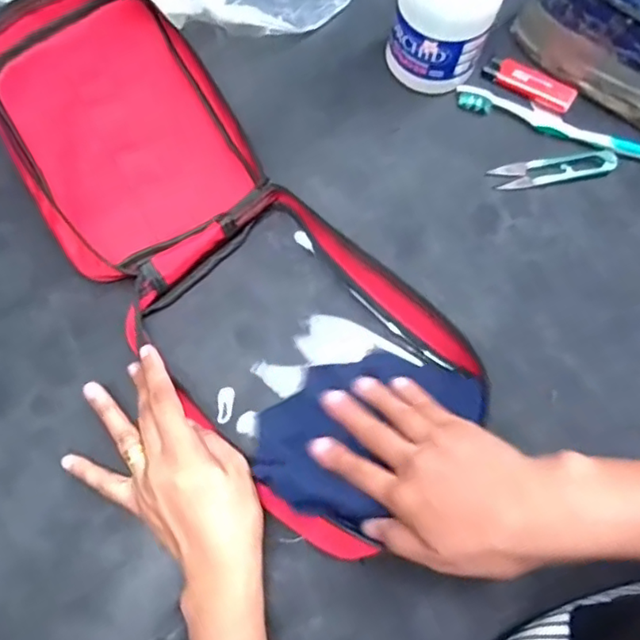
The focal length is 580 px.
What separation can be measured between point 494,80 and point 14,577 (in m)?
0.54

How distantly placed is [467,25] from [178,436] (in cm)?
37.1

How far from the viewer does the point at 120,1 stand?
18.63 inches

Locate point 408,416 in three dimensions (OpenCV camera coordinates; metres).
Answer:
(0.059, 0.064, 0.393)

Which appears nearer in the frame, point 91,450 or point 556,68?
point 91,450

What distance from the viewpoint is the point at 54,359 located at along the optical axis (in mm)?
428

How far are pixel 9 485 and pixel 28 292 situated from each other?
0.14 meters

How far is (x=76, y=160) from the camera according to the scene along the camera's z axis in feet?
1.53

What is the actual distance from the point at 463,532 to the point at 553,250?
24.9cm

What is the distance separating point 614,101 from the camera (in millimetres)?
498

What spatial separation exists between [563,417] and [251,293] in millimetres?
245

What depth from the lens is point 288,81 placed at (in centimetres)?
49.5

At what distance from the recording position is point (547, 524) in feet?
0.99

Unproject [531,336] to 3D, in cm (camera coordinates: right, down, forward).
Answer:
(15.9, 1.2, 44.6)

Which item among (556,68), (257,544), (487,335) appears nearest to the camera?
(257,544)

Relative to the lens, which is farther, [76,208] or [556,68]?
[556,68]

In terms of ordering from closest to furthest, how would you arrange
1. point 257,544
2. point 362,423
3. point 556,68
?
point 257,544
point 362,423
point 556,68

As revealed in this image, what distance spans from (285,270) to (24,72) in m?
0.28

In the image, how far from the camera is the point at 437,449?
13.86 inches

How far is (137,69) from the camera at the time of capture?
0.48 metres

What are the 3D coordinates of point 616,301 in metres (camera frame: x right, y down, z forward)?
(0.228, -0.015, 0.459)

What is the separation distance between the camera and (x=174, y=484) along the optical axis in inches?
14.12

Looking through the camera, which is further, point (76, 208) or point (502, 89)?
point (502, 89)
